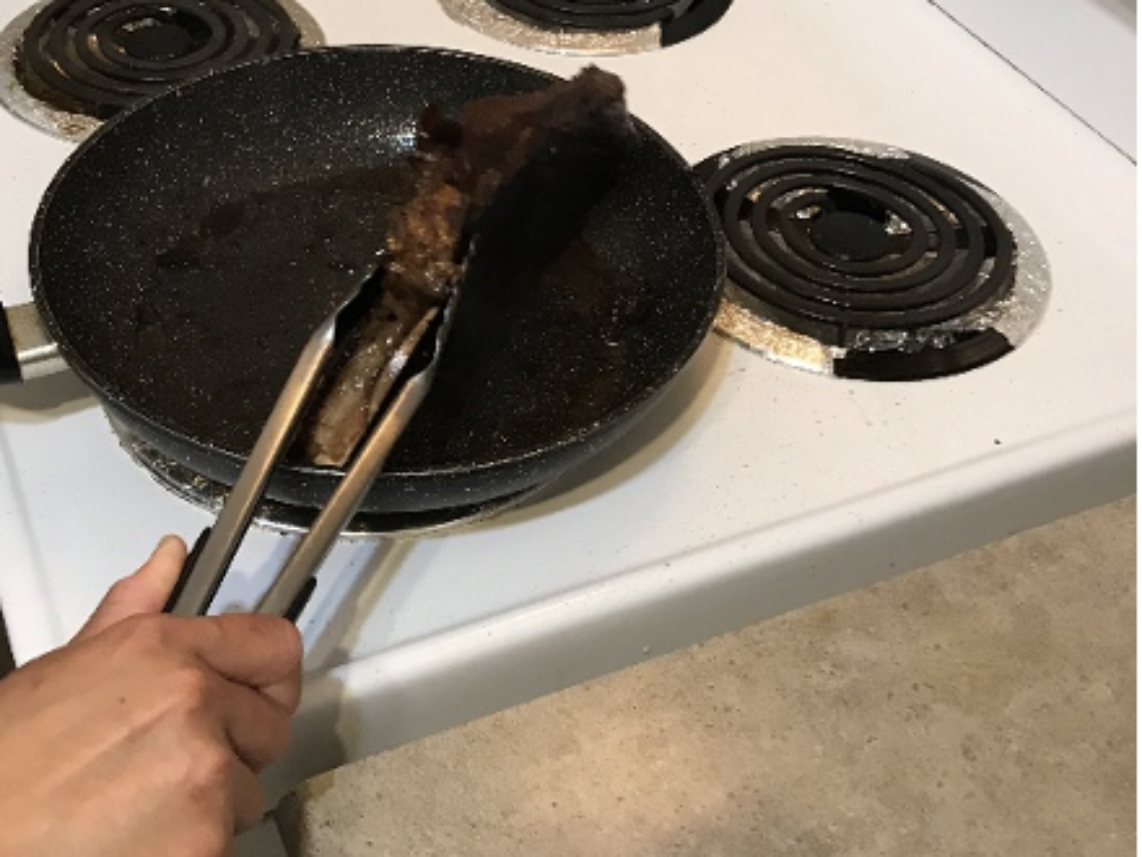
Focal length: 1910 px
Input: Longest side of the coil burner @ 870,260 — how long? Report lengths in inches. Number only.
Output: 6.8
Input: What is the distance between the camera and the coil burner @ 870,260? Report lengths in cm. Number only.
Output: 99.1
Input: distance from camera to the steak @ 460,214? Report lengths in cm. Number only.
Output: 79.1
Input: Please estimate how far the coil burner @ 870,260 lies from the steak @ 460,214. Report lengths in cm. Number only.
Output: 29.3
